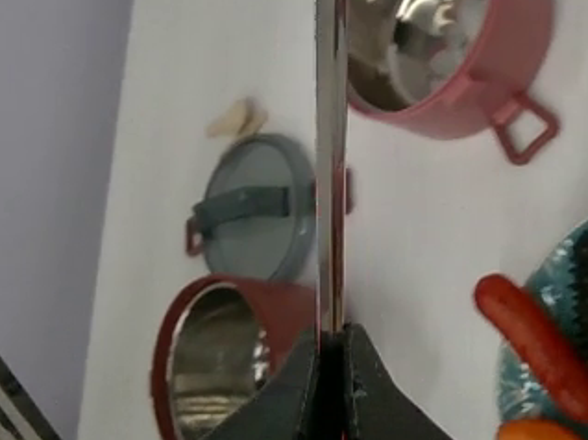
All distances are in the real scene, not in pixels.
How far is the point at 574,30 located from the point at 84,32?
0.649m

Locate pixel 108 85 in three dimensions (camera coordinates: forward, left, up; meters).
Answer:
(0.928, 0.230, 0.167)

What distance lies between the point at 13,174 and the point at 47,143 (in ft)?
0.179

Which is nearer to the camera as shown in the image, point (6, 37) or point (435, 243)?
point (435, 243)

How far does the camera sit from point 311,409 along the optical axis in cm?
9.6

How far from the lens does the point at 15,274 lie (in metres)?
0.860

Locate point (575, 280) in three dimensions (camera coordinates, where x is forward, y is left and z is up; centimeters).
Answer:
(37.9, -15.2, -3.2)

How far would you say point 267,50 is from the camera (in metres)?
0.662

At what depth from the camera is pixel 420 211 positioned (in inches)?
19.82

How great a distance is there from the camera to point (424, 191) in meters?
0.503

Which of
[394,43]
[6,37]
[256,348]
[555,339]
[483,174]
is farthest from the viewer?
[6,37]

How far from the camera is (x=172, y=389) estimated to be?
55.4 centimetres

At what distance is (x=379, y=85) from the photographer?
50.9 cm

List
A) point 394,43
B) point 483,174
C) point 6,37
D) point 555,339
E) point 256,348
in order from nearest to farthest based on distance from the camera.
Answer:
point 555,339, point 483,174, point 394,43, point 256,348, point 6,37

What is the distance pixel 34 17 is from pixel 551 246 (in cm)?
68.3

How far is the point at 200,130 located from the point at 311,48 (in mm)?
165

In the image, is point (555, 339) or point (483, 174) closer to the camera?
point (555, 339)

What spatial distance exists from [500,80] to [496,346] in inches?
6.45

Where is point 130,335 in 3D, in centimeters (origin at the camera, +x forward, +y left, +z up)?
(77.8, 17.1, -12.2)

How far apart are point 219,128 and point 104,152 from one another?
11.40 inches

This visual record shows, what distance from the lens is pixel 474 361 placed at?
454mm

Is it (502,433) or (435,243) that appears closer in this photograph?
(502,433)

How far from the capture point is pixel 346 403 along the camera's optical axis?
0.100 m
